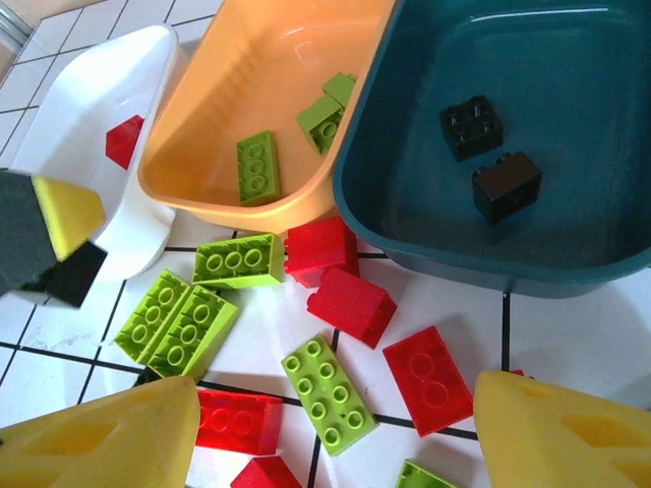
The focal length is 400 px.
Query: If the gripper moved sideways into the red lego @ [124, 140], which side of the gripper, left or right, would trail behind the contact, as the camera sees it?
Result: right
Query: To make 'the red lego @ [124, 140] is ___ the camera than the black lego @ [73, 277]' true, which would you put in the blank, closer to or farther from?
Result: farther from
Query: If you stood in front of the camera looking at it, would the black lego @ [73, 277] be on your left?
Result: no
